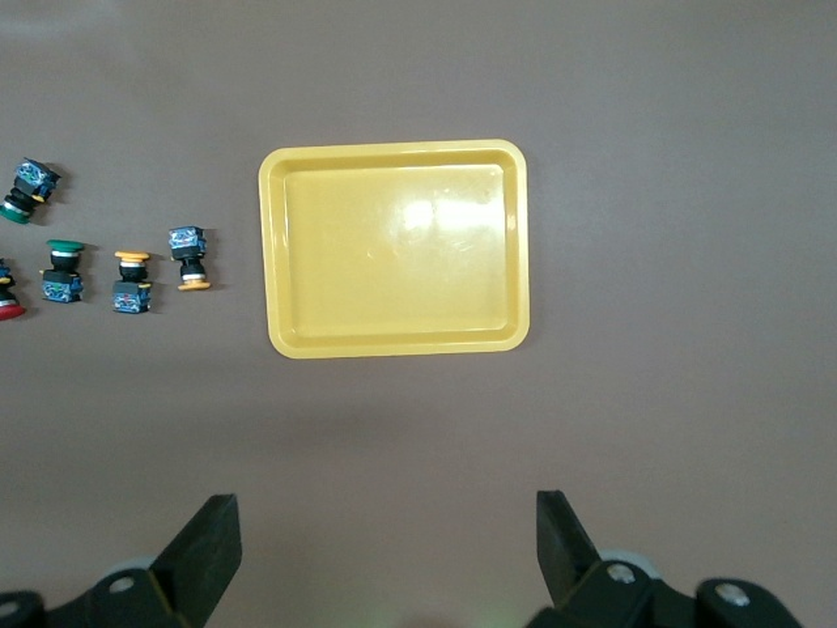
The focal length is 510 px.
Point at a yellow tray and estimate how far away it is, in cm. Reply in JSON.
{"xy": [394, 250], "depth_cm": 66.1}
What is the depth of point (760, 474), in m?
0.680
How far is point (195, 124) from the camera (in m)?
0.651
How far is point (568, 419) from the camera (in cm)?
67.8
